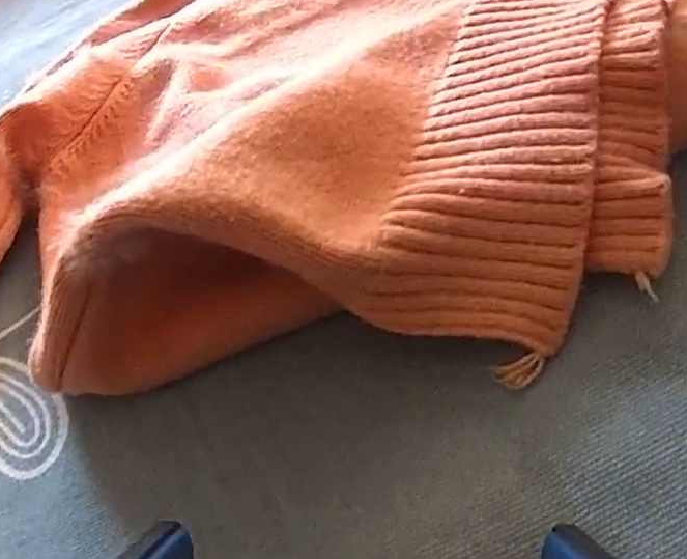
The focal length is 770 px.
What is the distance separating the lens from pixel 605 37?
0.218 metres

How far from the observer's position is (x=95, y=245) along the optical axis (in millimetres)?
195

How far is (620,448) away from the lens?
166 mm

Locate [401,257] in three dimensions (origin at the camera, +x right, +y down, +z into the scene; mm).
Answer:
(14, -5, 190)

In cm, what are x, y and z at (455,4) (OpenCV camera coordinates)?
(3.9, -10.0, 26.5)

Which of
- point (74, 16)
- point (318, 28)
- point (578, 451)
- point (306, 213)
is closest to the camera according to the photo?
point (578, 451)

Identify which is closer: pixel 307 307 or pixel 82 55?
pixel 307 307

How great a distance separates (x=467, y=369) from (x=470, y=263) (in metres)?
0.027

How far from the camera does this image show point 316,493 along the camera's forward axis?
18.3 cm

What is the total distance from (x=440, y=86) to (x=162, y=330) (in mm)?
113

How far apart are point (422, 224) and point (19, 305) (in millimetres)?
170

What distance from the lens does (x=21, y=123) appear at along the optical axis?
31.2 cm

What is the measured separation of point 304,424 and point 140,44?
27.1 cm

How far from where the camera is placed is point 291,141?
0.211 meters

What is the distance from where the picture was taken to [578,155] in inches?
7.73

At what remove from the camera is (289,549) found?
6.88 inches

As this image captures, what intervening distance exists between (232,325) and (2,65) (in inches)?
15.76

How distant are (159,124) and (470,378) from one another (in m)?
0.202

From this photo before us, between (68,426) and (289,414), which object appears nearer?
(289,414)

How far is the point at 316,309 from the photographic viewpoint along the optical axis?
0.215 metres

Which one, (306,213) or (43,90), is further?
(43,90)

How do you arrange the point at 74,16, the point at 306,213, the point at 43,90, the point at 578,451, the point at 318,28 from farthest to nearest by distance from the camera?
the point at 74,16, the point at 318,28, the point at 43,90, the point at 306,213, the point at 578,451

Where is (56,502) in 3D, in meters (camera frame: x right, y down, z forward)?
(-0.084, 0.063, 0.207)
